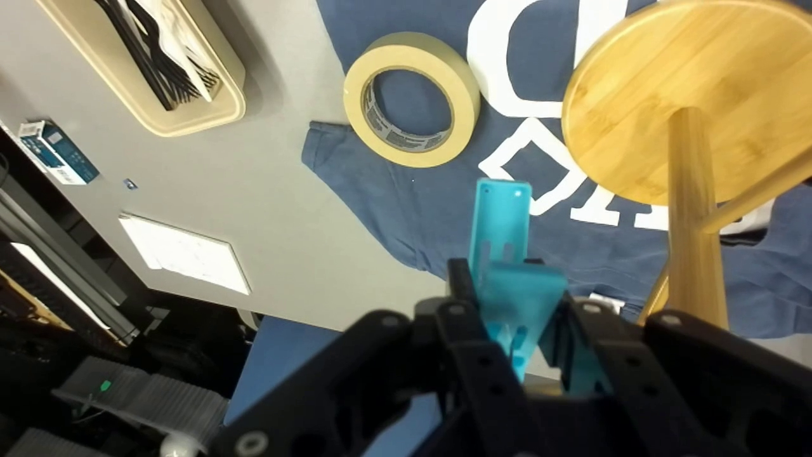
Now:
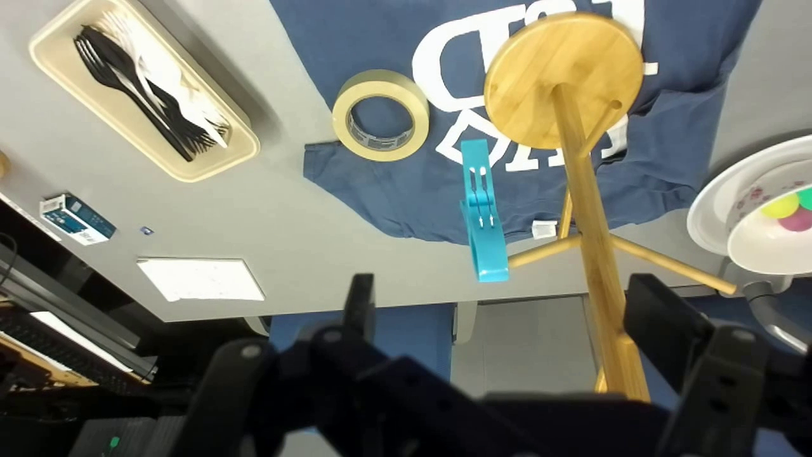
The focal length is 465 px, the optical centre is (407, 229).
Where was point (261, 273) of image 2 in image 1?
[248, 265]
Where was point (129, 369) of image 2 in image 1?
[106, 326]
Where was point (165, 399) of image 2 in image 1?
[164, 357]
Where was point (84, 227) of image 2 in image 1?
[60, 163]
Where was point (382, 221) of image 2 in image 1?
[393, 242]
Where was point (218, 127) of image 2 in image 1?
[205, 73]
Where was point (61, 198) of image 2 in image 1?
[40, 124]
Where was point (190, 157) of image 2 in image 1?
[170, 106]
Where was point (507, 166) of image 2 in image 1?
[573, 212]
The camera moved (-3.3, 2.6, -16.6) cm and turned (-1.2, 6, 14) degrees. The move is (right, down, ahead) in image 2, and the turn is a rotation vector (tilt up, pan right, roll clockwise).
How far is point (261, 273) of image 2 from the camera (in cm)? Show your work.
Match in image 1: (248, 265)
Lens distortion: small
Corrected for the turn = (248, 265) rotated by (1.2, -6, -14) degrees = (205, 302)
Disparity in x = 205 − 261 = -56 px
Pixels from centre = 205 − 407 = -202 px
Depth = (focal length × move right − pixels from centre × move ahead) / disparity = (465 × (-3.3) − (-202) × (-16.6)) / (-56) = (-1534.5 − 3353.2) / (-56) = -4887.7 / (-56) = 87.3 cm
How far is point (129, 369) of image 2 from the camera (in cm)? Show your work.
Match in image 1: (106, 326)
Lens distortion: small
Corrected for the turn = (106, 326) rotated by (1.2, -6, -14) degrees = (69, 404)
Disparity in x = 69 − 129 = -60 px
Pixels from centre = 69 − 407 = -338 px
Depth = (focal length × move right − pixels from centre × move ahead) / disparity = (465 × (-3.3) − (-338) × (-16.6)) / (-60) = (-1534.5 − 5610.8) / (-60) = -7145.3 / (-60) = 119.1 cm
